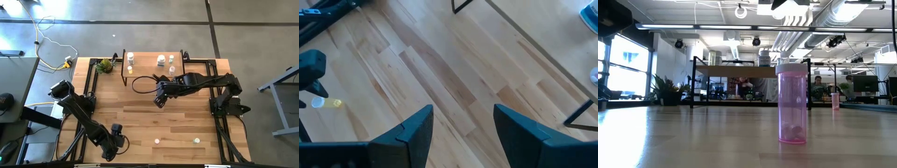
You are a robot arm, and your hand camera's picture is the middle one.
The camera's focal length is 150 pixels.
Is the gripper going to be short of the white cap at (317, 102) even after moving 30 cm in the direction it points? No.
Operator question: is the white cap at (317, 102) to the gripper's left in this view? Yes.
